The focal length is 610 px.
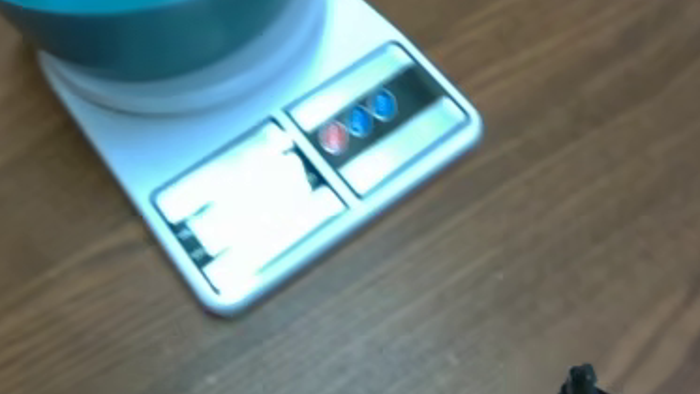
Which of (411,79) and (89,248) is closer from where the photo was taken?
(89,248)

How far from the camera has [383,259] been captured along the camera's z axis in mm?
271

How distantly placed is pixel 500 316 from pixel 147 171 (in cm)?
16.2

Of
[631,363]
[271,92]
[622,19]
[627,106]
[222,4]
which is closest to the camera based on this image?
[222,4]

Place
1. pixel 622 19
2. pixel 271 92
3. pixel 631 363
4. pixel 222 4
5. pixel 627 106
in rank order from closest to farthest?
1. pixel 222 4
2. pixel 631 363
3. pixel 271 92
4. pixel 627 106
5. pixel 622 19

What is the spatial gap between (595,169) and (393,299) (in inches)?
4.50

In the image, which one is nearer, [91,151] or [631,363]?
[631,363]

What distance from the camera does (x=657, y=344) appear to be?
0.26 m

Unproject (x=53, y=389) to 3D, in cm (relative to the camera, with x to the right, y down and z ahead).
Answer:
(-12.2, 8.0, 23.7)

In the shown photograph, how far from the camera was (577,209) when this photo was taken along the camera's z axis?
28.7 cm

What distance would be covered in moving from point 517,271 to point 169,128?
0.17m

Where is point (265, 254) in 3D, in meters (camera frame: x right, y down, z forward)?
(-0.036, 0.024, 0.252)

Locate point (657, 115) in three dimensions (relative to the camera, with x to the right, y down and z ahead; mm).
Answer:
(145, -39, 312)

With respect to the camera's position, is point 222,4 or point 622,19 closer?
point 222,4

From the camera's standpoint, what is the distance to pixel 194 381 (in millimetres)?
242

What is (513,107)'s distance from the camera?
0.31m

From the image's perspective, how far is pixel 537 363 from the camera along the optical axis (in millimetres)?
254

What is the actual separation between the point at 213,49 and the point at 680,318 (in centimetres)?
21.9

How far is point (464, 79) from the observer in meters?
0.32

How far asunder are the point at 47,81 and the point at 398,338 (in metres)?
0.23

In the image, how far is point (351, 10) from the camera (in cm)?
30.7

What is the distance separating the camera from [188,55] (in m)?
0.24

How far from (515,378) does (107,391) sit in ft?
0.54
